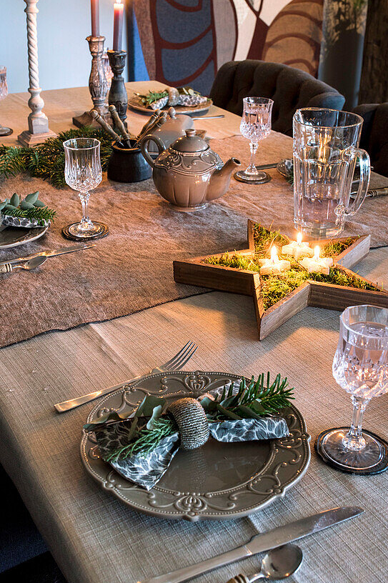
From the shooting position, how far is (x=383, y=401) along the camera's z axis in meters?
0.83

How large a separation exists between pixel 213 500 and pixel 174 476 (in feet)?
0.17

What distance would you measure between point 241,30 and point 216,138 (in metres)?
2.24

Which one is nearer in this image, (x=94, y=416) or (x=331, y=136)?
(x=94, y=416)

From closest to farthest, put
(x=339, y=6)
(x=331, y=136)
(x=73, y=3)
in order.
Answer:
(x=331, y=136) → (x=73, y=3) → (x=339, y=6)

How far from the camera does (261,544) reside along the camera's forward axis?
0.61 metres

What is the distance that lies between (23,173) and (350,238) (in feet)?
2.87

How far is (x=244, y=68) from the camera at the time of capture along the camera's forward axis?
2503 mm

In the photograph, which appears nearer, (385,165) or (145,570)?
(145,570)

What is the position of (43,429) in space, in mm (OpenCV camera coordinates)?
(-180, 164, 764)

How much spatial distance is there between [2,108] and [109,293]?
1.41 meters

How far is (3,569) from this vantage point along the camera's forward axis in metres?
0.94

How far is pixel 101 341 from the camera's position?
0.93 meters

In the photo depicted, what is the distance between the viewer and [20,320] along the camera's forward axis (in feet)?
3.20

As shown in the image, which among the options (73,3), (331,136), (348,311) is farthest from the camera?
(73,3)

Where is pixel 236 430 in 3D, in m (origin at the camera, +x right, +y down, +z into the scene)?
(0.05, 0.15, 0.71)

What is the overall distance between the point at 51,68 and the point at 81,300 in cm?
264

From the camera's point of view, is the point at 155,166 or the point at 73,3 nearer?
the point at 155,166

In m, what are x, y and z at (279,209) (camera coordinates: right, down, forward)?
(0.19, -0.18, 1.41)

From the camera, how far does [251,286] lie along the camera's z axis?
1032mm

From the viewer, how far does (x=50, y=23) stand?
10.6 feet

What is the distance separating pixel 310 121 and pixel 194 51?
2.52 metres

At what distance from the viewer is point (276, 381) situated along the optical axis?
76 cm
